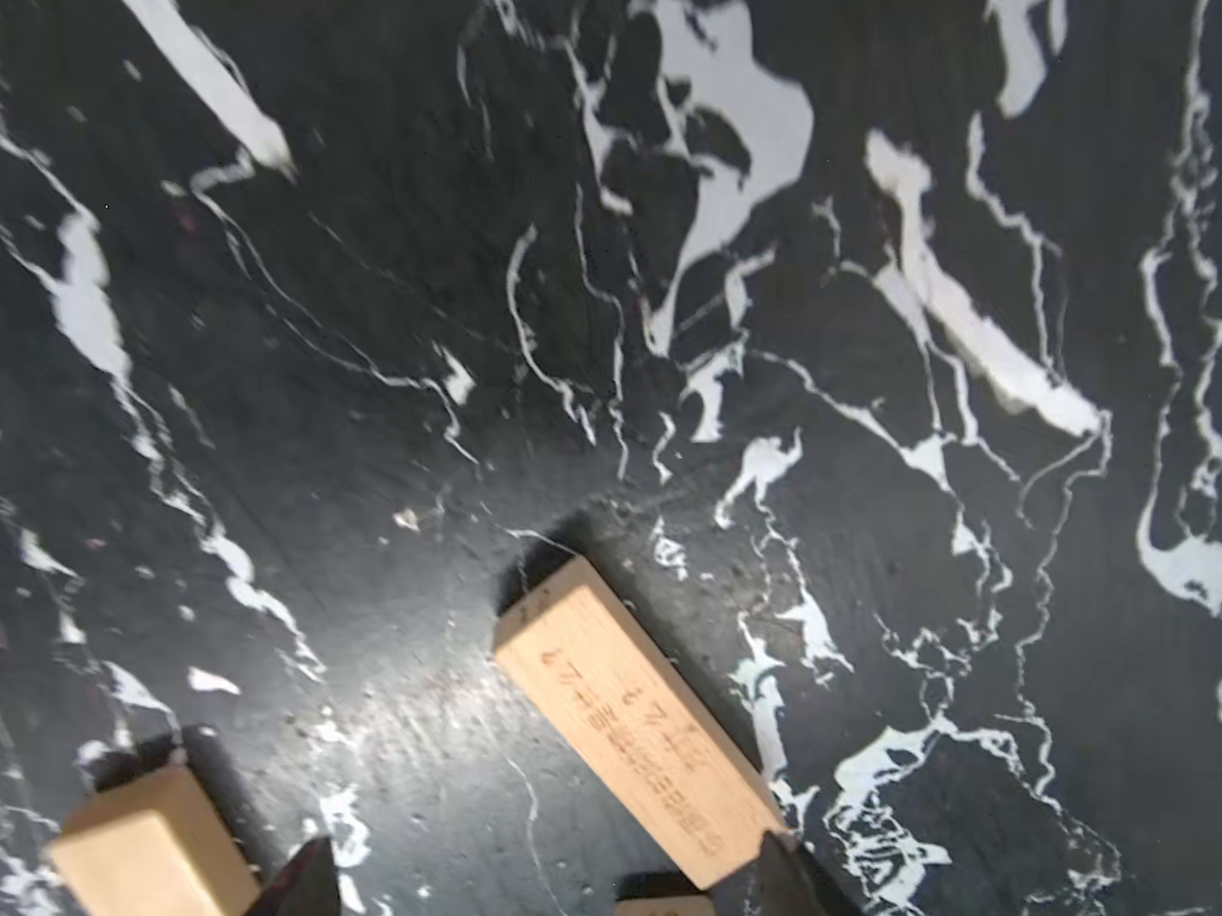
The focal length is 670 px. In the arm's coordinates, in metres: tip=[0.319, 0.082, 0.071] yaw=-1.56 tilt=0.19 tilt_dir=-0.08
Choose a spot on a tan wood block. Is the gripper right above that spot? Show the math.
Tan wood block: at (579, 659)
Where the gripper would land: (557, 687)
Error right in the image: about 0.005 m
Error up in the image: about 0.006 m
Image right, in the arm's axes = (cos(yaw), sin(yaw)) = (cos(-1.56), sin(-1.56)) = (0.011, -1.000)
Image up, in the arm's axes = (-sin(yaw), cos(yaw)) = (1.000, 0.011)
Move = error right * image right + error up * image up = 0.005 * (0.011, -1.000) + 0.006 * (1.000, 0.011) = (0.006, -0.005) m
New position = tip + move = (0.319, 0.082) + (0.006, -0.005) = (0.325, 0.077) m
Distance to move = sqrt(0.006^2 + (-0.005)^2) = 0.008 m
Lined up (within 0.02 m)? 0.008 < 0.02, so yes
